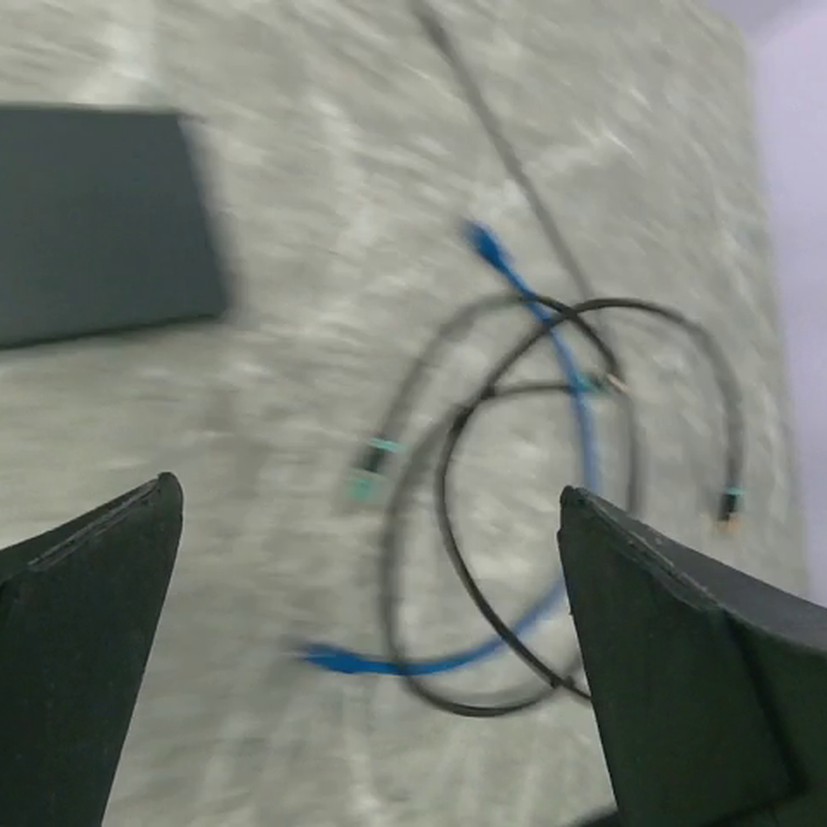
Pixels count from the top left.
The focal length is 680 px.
[INFO] approach-axis distance from the jaw tips to the switch located at (19, 224): 0.154m
[INFO] left or right from the jaws to the switch located at (19, 224): left
